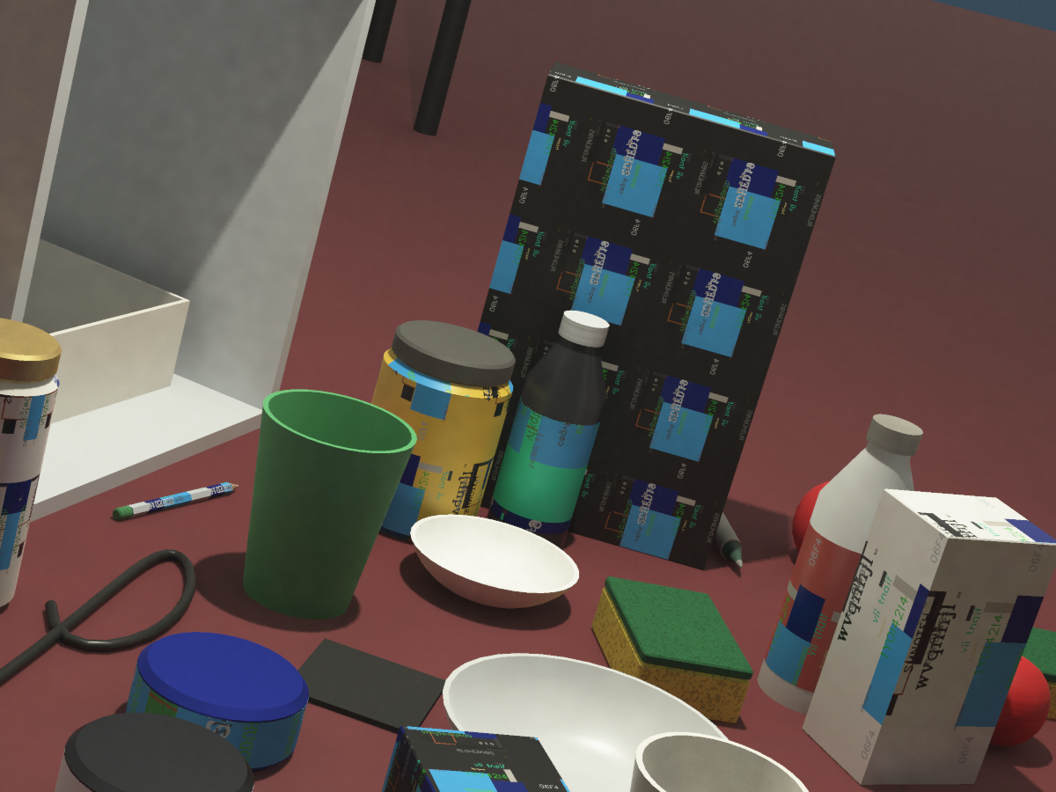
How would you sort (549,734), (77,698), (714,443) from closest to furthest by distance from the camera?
(77,698)
(549,734)
(714,443)

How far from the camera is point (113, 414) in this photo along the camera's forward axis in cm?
141.5

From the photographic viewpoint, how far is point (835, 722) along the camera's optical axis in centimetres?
124.2

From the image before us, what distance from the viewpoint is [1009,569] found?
47.35 inches

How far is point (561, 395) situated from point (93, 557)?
317 millimetres

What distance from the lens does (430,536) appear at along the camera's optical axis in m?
1.35

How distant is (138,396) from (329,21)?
10.95 inches

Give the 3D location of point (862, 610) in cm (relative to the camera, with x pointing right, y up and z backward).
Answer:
(18.8, -12.0, -123.0)

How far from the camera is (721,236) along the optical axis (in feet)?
4.59

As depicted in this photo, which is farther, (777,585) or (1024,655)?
(777,585)

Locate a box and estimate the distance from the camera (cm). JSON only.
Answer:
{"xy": [929, 638], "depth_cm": 119.7}

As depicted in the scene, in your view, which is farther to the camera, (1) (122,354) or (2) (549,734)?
(1) (122,354)

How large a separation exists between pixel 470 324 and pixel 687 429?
462 mm

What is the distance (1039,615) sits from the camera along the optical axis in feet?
5.12

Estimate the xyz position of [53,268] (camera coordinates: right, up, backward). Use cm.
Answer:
(-32.7, 8.8, -151.0)

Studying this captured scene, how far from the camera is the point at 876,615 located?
3.998 ft

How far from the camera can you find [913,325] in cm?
230.2

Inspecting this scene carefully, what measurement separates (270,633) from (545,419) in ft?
0.87
